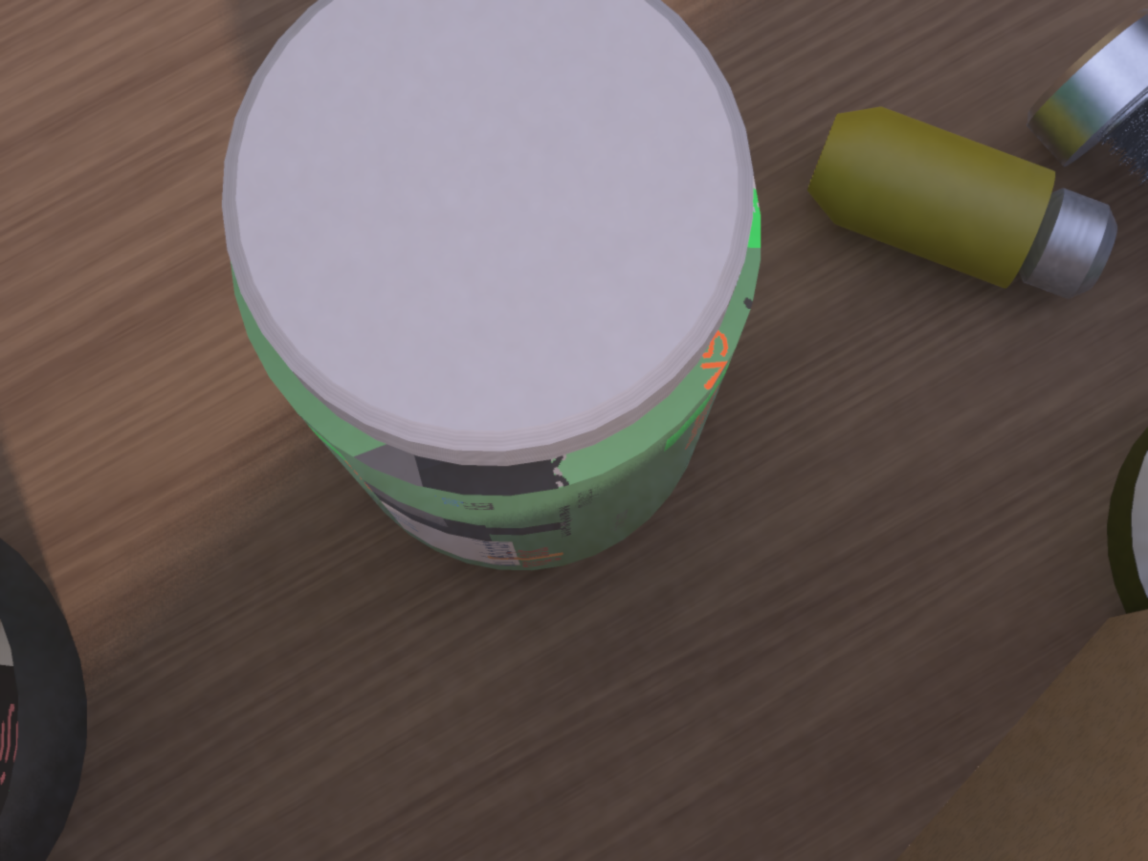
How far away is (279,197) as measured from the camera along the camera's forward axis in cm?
20.3

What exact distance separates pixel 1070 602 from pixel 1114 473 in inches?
1.01

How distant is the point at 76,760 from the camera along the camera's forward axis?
12.23 inches

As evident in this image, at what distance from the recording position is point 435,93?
205mm

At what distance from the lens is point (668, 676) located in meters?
0.318

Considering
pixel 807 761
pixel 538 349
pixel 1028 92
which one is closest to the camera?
pixel 538 349

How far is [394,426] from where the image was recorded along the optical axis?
199 mm

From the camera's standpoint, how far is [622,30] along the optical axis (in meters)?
0.206

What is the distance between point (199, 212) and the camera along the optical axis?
13.11 inches

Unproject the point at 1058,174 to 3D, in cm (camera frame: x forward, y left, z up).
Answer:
(33.4, -9.2, 4.9)

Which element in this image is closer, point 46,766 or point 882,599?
point 46,766

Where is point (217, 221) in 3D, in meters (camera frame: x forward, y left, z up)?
(0.333, 0.067, 0.040)

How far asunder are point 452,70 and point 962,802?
166mm

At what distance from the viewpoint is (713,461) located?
32.5cm

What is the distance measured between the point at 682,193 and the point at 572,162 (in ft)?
0.043

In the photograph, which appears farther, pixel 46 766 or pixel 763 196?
pixel 763 196

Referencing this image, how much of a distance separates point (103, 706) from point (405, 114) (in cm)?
15.7
